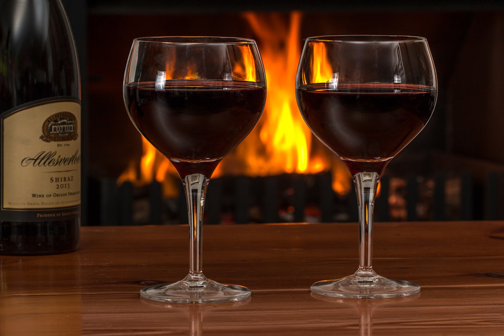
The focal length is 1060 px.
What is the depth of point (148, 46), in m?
0.73
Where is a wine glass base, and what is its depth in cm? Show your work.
Location: (195, 292)
Edges: (140, 292), (250, 292)
Apparent span = 250 - 140 = 110 px
Physical span ~ 7.6 cm
Distance from the camera = focal length * physical span / apparent span = 1060 * 7.6 / 110 = 73.2 cm
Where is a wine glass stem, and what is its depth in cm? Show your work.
Location: (195, 222)
Edges: (195, 280), (196, 173)
Apparent span = sqrt((196 - 195)**2 + (280 - 173)**2) = 107 px
Physical span ~ 7.5 cm
Distance from the camera = focal length * physical span / apparent span = 1060 * 7.5 / 107 = 74.3 cm
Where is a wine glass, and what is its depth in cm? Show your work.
Location: (195, 127)
Edges: (195, 36), (195, 302)
Apparent span = 302 - 36 = 266 px
Physical span ~ 18.4 cm
Distance from the camera = focal length * physical span / apparent span = 1060 * 18.4 / 266 = 73.3 cm
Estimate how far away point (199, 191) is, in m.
0.74
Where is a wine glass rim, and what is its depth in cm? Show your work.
Location: (195, 40)
Edges: (133, 40), (255, 41)
Apparent span = sqrt((255 - 133)**2 + (41 - 40)**2) = 122 px
Physical span ~ 8.5 cm
Distance from the camera = focal length * physical span / apparent span = 1060 * 8.5 / 122 = 73.9 cm
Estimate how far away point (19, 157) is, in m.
0.90
